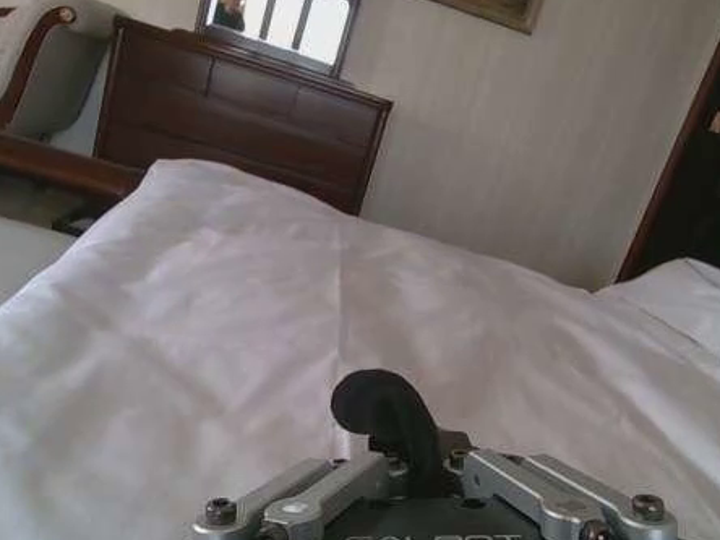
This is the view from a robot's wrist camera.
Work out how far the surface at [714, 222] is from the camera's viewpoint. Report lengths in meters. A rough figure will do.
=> 3.26 meters or so.
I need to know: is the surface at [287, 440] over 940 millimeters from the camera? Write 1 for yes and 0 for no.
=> 0
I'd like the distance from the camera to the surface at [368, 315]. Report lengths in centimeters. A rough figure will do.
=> Maybe 74 centimeters.
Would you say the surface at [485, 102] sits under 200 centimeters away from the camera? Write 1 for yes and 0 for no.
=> 0
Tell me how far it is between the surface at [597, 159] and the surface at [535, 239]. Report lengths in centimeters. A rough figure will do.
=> Roughly 52 centimeters in a straight line.
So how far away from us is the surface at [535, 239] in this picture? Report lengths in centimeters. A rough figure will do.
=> I'd say 347 centimeters.
